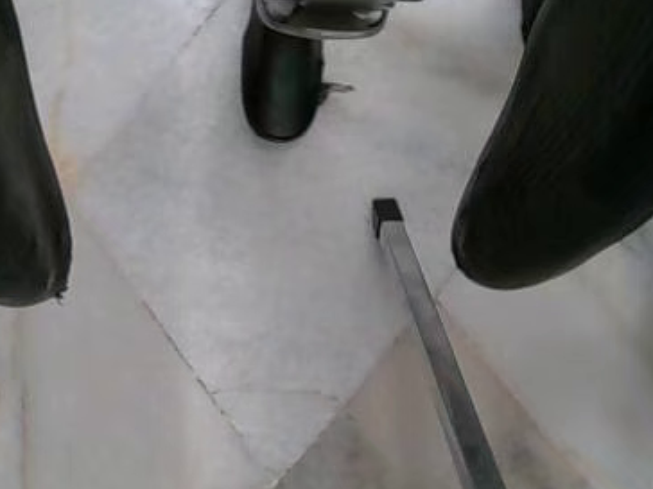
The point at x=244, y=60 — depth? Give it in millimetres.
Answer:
617
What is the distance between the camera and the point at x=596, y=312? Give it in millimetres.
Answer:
697
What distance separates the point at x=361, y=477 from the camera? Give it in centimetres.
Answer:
66.3
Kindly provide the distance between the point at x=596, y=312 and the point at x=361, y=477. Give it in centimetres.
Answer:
26.9
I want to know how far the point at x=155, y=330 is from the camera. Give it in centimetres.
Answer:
63.5
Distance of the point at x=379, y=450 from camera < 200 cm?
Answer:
Yes.
